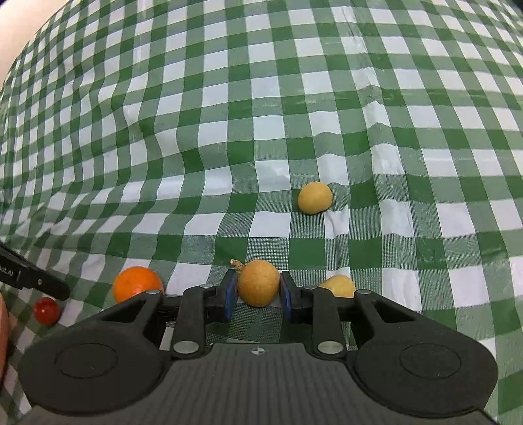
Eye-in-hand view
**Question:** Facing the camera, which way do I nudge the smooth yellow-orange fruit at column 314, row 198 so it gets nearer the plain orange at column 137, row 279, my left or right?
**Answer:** Right

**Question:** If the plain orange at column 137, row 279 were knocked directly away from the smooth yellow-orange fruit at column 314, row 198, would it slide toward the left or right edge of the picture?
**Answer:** Left

